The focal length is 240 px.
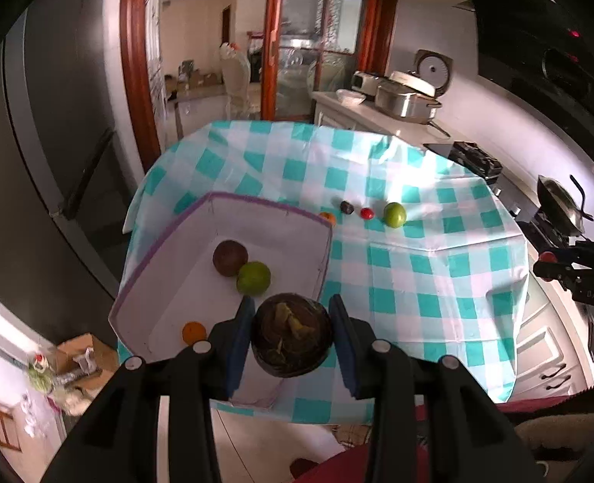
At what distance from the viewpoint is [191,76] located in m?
4.097

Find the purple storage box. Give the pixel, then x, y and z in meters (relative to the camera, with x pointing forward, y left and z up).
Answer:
(221, 200), at (0.429, 0.143, 0.077)

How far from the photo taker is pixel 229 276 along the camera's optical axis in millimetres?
430

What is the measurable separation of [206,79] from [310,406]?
5944 mm

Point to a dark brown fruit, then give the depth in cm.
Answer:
(290,345), 9.5 cm

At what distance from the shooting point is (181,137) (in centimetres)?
241.9

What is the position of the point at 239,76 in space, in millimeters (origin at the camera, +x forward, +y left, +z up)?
(1823, 539, 1582)

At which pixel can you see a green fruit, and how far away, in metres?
(254, 277), 0.377 metres

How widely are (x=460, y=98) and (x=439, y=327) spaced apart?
122.5 cm

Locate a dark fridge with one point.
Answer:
(44,145)

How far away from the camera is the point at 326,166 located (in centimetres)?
60.1

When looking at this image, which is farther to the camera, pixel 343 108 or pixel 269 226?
pixel 343 108

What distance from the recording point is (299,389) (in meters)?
0.307

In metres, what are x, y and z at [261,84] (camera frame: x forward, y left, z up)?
(1.159, 0.202, 0.923)

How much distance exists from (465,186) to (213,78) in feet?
18.536

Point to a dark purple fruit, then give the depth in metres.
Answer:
(229, 257), 0.398 metres

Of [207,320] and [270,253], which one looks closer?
[207,320]

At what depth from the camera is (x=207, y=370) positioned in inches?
2.64

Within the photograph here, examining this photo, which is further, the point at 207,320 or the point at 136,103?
the point at 136,103

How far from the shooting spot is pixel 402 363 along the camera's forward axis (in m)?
0.065

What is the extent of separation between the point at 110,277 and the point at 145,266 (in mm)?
442

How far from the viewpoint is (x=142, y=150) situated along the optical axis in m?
1.006
